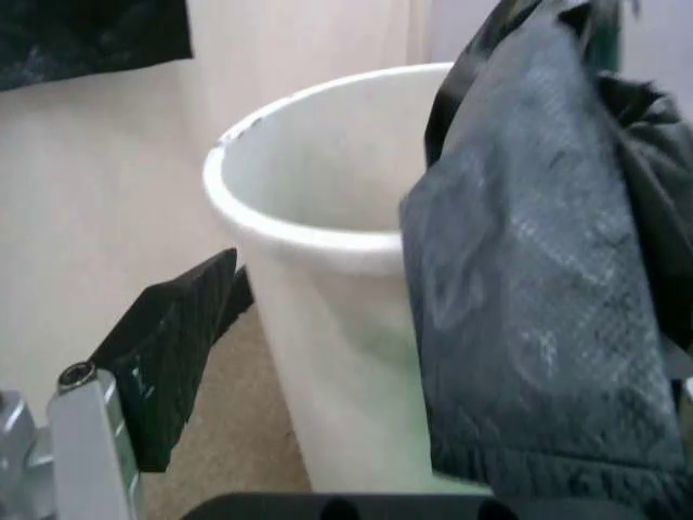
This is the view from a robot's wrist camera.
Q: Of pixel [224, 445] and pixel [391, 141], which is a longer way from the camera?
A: Pixel [224, 445].
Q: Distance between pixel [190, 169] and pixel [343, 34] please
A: About 40.5 centimeters.
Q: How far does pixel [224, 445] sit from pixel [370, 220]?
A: About 26.7 centimeters.
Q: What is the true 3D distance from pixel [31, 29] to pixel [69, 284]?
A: About 17.8 centimeters.
